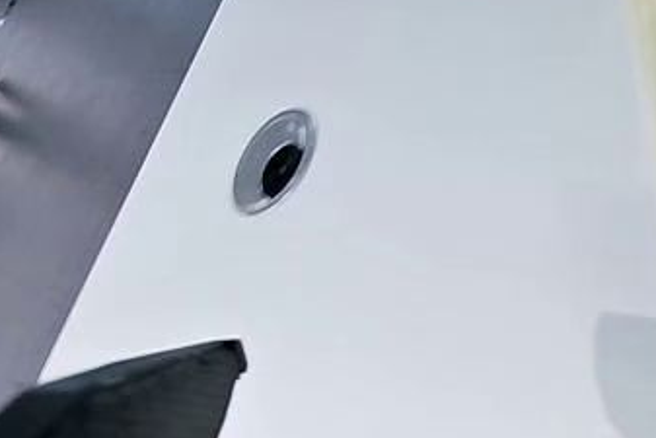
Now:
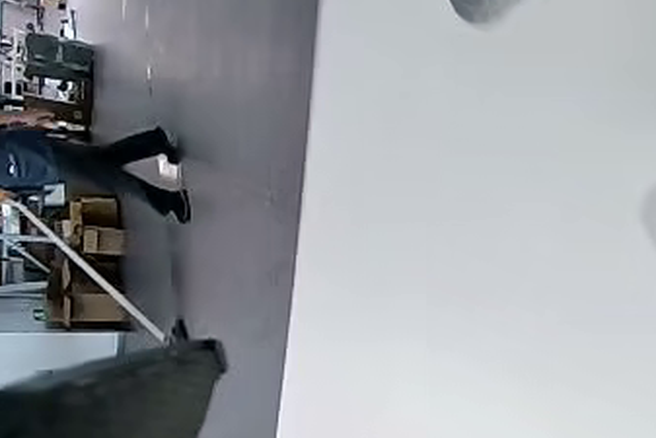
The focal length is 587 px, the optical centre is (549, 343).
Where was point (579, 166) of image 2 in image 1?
[285, 324]
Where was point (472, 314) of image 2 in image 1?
hidden
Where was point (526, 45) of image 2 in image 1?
[273, 241]
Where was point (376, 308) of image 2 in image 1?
hidden
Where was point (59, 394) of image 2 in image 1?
on the gripper
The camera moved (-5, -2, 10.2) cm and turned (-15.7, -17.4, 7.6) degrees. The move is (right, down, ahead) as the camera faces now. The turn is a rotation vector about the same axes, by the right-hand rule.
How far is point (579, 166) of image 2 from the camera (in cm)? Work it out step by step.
Same point in image 1: (285, 324)
Lens distortion: small
Without the rotation = (285, 324) rotated by (15.7, 17.4, -7.6) degrees = (463, 188)
Parallax in x = 463 − 579 = -116 px
Pixels from centre = 463 − 549 = -86 px
Depth = (focal length × move right − pixels from centre × move ahead) ÷ parallax = (587 × (-5) − (-86) × 10.2) ÷ (-116) = (-2935 − (-877.2)) ÷ (-116) = -2057.8 ÷ (-116) = 17.7 cm
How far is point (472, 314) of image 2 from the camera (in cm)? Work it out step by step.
Same point in image 1: hidden, so can't triangulate
Depth by eye ≈ 22.5 cm
